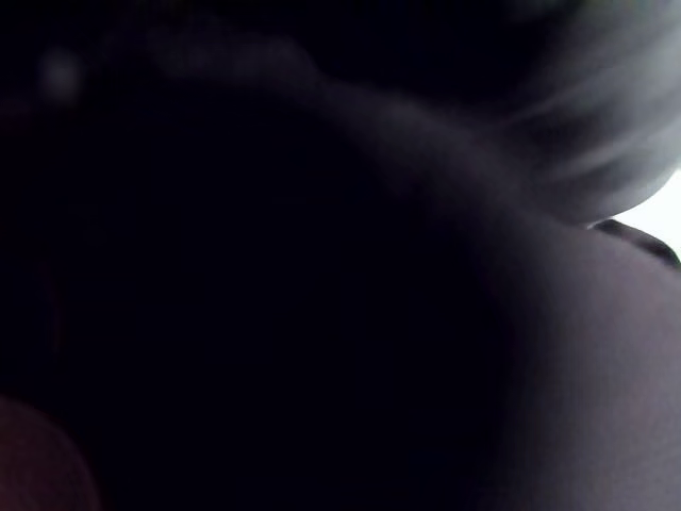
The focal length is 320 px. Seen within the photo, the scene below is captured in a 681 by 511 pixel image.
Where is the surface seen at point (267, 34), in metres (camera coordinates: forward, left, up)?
(0.065, 0.017, 0.047)

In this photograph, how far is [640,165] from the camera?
0.268 ft

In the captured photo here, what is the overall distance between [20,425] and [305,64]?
0.082 m

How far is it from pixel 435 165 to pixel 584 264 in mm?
37

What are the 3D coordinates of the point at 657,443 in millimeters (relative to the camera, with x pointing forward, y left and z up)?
(77, -74, -43)

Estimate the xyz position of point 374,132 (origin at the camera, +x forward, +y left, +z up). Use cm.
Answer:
(6.6, -0.5, 2.7)

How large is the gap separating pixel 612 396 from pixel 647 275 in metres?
0.028

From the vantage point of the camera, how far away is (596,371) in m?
0.060

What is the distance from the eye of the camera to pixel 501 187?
6.5 cm

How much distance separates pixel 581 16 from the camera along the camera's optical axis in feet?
0.221

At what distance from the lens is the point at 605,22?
0.068 meters

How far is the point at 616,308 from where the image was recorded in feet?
0.213

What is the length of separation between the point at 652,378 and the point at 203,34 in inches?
4.33

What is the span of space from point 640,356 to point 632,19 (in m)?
0.071

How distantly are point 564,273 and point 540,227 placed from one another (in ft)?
0.037

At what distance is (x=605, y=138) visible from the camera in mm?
62

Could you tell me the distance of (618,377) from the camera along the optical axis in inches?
2.35

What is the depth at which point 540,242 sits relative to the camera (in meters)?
0.070
